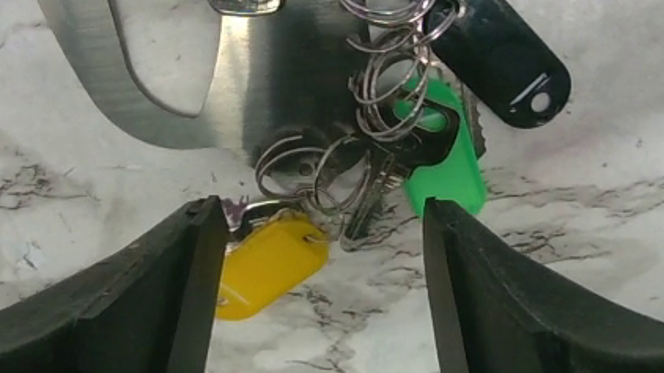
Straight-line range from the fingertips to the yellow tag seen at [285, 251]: 0.04 meters.
